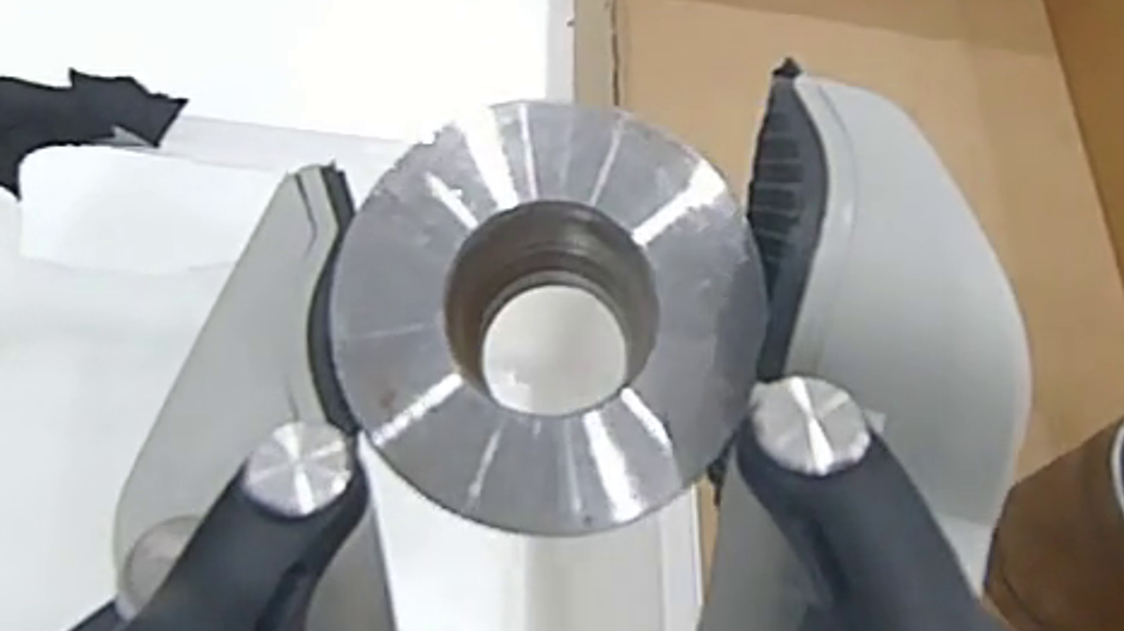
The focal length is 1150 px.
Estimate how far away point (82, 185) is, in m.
0.266
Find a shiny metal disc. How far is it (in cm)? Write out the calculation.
Position in the image: (510, 197)
Edge pixels: (331, 280), (755, 354)
Size in the image = √((755 - 331)² + (354 - 280)²) = 430 px
True size ≈ 4.1 cm
Depth = focal length × true size / size in the image = 1150 × 4.1 / 430 = 11.0 cm
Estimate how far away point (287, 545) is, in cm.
8.3
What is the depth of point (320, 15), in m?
0.401
